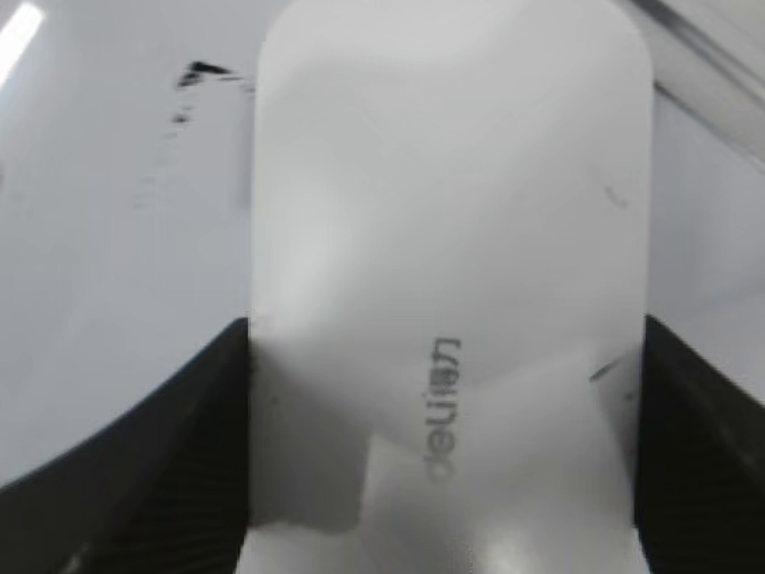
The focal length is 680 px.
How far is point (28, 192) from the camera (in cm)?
14.1
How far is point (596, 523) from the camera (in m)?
0.104
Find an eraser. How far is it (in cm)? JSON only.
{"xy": [444, 160], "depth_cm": 10.1}
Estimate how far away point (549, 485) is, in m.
0.104
